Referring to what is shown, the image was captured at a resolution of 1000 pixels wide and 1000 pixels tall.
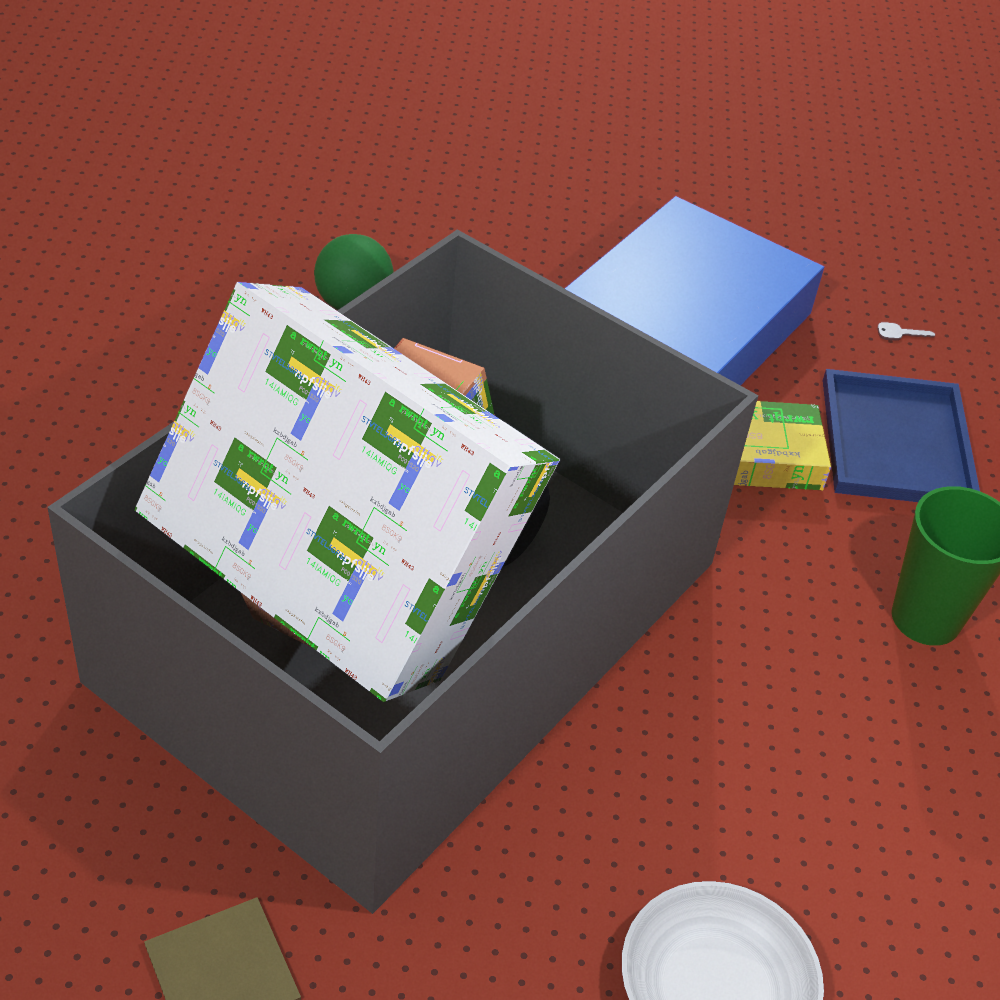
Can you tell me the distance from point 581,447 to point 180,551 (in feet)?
1.027

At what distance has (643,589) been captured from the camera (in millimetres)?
1040

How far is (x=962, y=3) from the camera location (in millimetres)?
1791

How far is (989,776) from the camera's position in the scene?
40.81 inches

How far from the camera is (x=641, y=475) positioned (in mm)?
1137

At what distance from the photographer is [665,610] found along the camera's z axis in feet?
3.646

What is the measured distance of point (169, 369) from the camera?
4.091 feet

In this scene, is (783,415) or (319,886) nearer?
(319,886)

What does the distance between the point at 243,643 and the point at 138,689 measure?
0.154 m

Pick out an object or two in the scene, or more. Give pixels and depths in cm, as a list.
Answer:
- ball (350, 268): 126.5 cm
- box (785, 448): 120.2 cm

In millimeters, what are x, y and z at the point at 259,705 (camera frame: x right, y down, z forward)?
(-136, 116, 869)

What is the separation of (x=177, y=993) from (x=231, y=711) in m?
0.162

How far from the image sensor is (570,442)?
1168 millimetres

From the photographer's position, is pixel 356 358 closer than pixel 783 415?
Yes

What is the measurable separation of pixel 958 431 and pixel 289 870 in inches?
26.01

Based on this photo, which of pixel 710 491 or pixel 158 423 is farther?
pixel 158 423

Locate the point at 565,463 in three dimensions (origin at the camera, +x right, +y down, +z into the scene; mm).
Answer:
(50, -28, 1186)

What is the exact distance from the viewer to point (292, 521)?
0.870m
